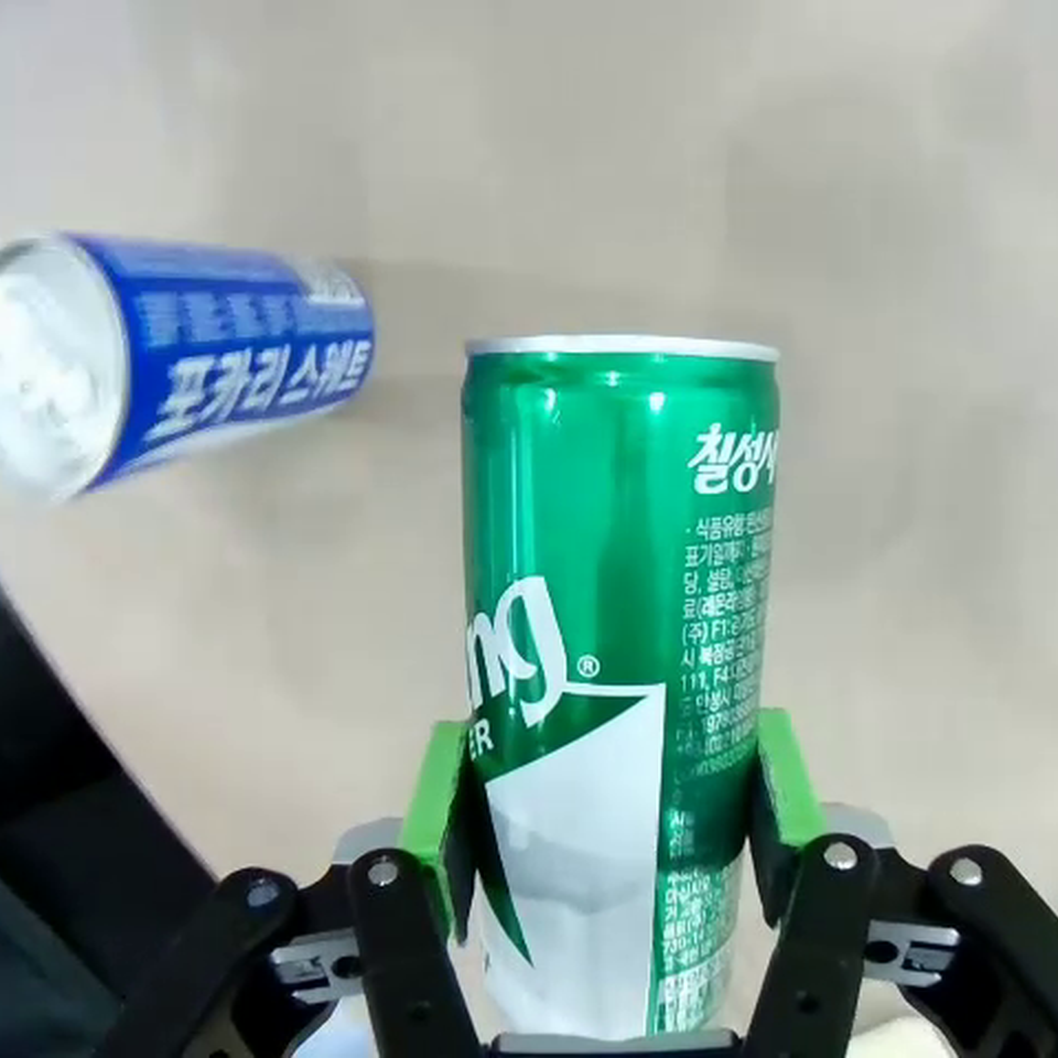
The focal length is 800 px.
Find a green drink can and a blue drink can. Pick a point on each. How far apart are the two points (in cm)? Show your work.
Green drink can: at (618, 450), depth: about 10.6 cm
Blue drink can: at (109, 358), depth: about 11.8 cm
Offset across the image: about 9.1 cm
Depth offset = 11.8 - 10.6 = 1.2 cm
Straight-line distance = sqrt(offset across the image^2 + depth offset^2) = sqrt(9.1^2 + 1.2^2) = 9.2 cm
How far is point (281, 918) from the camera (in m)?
0.090
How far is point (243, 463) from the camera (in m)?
0.256
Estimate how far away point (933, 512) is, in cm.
24.5
